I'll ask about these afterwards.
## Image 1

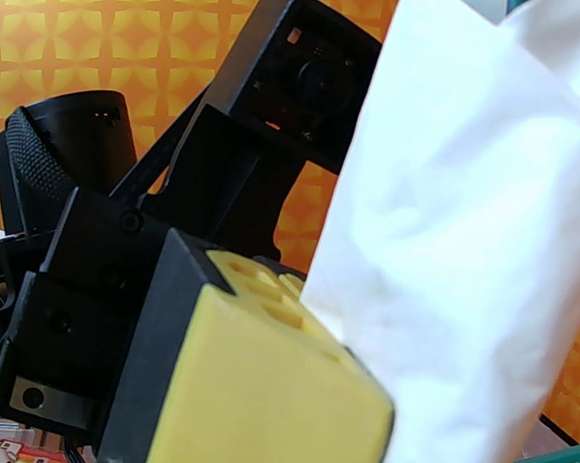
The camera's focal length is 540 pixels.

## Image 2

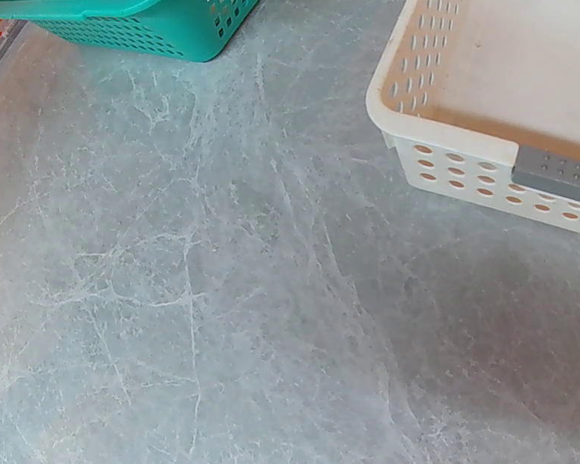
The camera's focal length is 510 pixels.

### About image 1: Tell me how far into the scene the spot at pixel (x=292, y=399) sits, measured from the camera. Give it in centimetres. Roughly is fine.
approx. 8 centimeters

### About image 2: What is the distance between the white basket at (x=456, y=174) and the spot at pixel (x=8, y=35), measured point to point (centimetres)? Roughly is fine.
approx. 53 centimeters

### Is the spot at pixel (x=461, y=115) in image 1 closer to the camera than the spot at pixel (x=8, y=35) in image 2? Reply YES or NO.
YES

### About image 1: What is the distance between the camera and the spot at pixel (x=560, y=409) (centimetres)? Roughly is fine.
approx. 75 centimeters

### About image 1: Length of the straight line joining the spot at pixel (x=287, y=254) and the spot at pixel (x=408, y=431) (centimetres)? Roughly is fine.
approx. 68 centimeters

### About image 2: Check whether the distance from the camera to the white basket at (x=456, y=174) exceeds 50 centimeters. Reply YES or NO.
NO

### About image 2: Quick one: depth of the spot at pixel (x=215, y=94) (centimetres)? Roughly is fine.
approx. 34 centimeters

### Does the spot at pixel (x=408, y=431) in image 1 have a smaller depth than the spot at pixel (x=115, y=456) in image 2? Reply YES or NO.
YES

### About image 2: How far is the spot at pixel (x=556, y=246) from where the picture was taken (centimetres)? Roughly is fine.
approx. 23 centimeters

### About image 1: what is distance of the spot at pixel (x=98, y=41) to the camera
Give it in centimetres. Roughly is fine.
approx. 61 centimeters

